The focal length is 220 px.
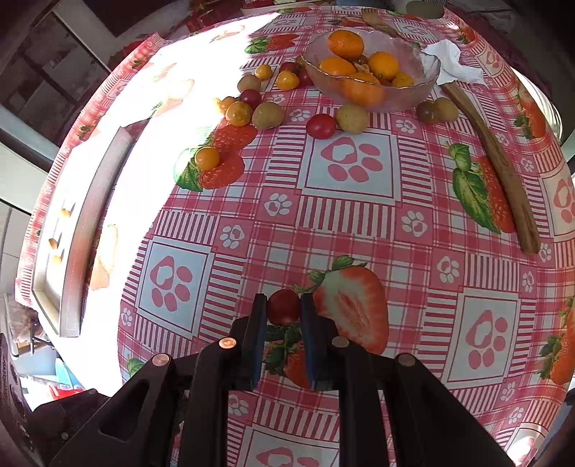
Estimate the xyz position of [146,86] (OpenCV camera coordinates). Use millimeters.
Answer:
(-278, -327, 300)

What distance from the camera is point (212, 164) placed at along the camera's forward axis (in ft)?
0.568

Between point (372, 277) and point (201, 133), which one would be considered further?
point (201, 133)

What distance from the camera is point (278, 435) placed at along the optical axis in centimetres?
11.3

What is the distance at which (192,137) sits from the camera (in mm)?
202

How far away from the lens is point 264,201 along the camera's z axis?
0.525 feet

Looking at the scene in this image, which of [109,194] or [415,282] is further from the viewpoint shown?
[109,194]

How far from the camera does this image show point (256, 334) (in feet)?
0.273

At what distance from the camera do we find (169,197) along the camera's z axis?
185mm

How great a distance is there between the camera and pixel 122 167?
226mm

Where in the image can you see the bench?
(359,222)

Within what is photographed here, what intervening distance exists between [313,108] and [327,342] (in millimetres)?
191

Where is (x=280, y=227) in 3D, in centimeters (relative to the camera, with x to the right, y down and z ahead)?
(-0.1, -1.2, 15.2)

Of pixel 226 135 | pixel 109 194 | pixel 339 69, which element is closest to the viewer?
pixel 339 69

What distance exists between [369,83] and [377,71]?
0.244 feet

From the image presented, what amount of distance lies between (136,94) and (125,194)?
11.56 inches

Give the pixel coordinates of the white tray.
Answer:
[77,252]

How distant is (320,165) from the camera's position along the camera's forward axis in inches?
6.24

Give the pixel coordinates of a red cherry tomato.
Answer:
[283, 308]

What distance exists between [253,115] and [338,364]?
0.192 m
